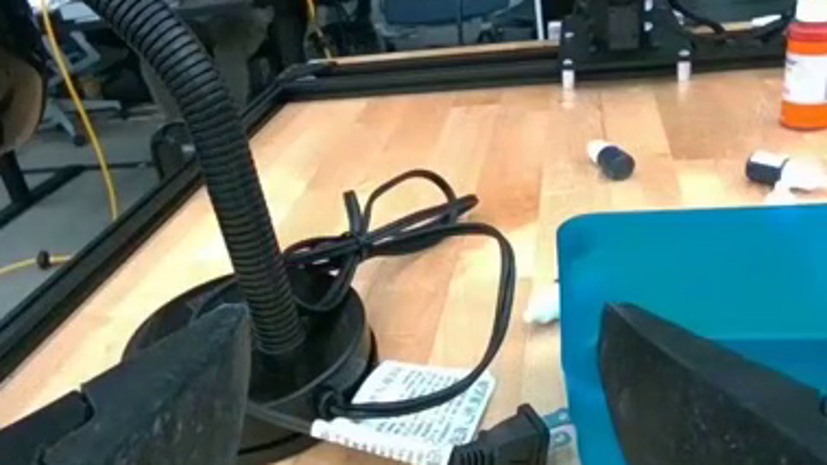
In the eye-in-hand camera, the up/down gap between the gripper's aim and the white tag is 5.0 inches down.
The axial distance from the jaws to the white tag is 6.1 inches.
